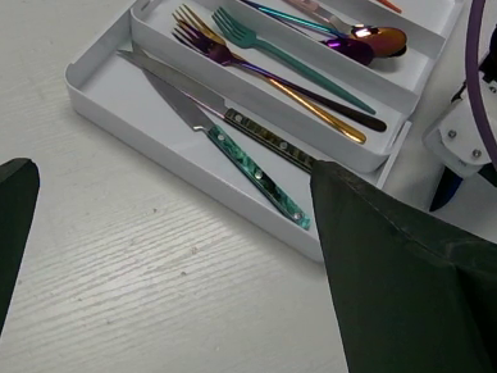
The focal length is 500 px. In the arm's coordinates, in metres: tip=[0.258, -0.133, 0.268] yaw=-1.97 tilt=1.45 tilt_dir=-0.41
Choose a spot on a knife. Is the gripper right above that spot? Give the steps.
Knife: at (195, 90)
Spot straight below the gripper: (152, 325)
Error right in the picture ≈ 0.031 m
Error up in the picture ≈ 0.203 m
Picture right, in the arm's axes = (cos(yaw), sin(yaw)) = (cos(-1.97), sin(-1.97)) = (-0.389, -0.921)
Picture up, in the arm's axes = (-sin(yaw), cos(yaw)) = (0.921, -0.389)
Move = error right · picture right + error up · picture up = 0.031 · (-0.389, -0.921) + 0.203 · (0.921, -0.389) = (0.175, -0.108) m
Target = tip + move = (0.258, -0.133) + (0.175, -0.108) = (0.433, -0.241) m
Length of the move = √(0.175² + (-0.108)²) = 0.206 m
Lined up (within 0.02 m)? 0.206 ≥ 0.02, so no
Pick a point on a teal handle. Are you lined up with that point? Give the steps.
Teal handle: at (218, 136)
Spot straight below the gripper: (152, 325)
Error right in the picture ≈ 0.050 m
Error up in the picture ≈ 0.154 m
Picture right, in the arm's axes = (cos(yaw), sin(yaw)) = (cos(-1.97), sin(-1.97)) = (-0.389, -0.921)
Picture up, in the arm's axes = (-sin(yaw), cos(yaw)) = (0.921, -0.389)
Move = error right · picture right + error up · picture up = 0.050 · (-0.389, -0.921) + 0.154 · (0.921, -0.389) = (0.122, -0.106) m
Target = tip + move = (0.258, -0.133) + (0.122, -0.106) = (0.380, -0.239) m
Length of the move = √(0.122² + (-0.106)²) = 0.162 m
Lined up (within 0.02 m)? 0.162 ≥ 0.02, so no
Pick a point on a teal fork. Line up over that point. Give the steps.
Teal fork: at (238, 33)
Spot straight below the gripper: (152, 325)
Error right in the picture ≈ 0.073 m
Error up in the picture ≈ 0.270 m
Picture right, in the arm's axes = (cos(yaw), sin(yaw)) = (cos(-1.97), sin(-1.97)) = (-0.389, -0.921)
Picture up, in the arm's axes = (-sin(yaw), cos(yaw)) = (0.921, -0.389)
Move = error right · picture right + error up · picture up = 0.073 · (-0.389, -0.921) + 0.270 · (0.921, -0.389) = (0.220, -0.172) m
Target = tip + move = (0.258, -0.133) + (0.220, -0.172) = (0.478, -0.305) m
Length of the move = √(0.220² + (-0.172)²) = 0.279 m
Lined up to begin with (within 0.02 m)? 0.279 ≥ 0.02, so no
